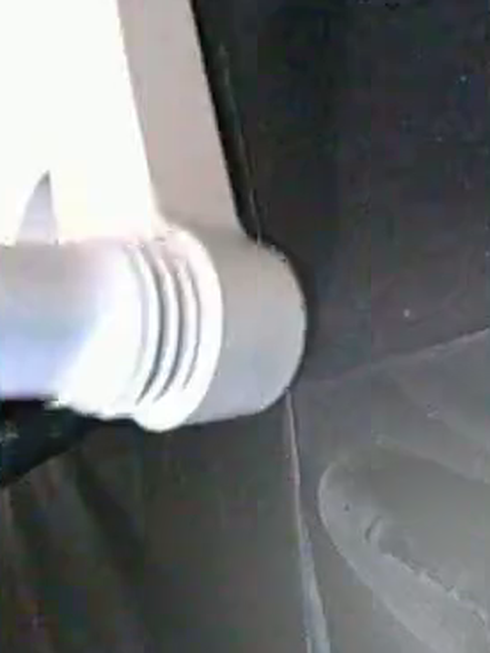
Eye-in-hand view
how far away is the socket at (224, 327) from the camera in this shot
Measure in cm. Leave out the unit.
19.3

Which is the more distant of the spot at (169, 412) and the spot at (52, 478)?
spot at (52, 478)

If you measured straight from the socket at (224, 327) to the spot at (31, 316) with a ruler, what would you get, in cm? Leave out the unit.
5.0

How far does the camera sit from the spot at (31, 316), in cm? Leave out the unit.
17.1

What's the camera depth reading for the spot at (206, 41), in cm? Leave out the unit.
25.2

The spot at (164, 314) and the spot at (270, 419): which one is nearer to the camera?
spot at (164, 314)

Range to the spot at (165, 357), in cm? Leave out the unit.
18.7

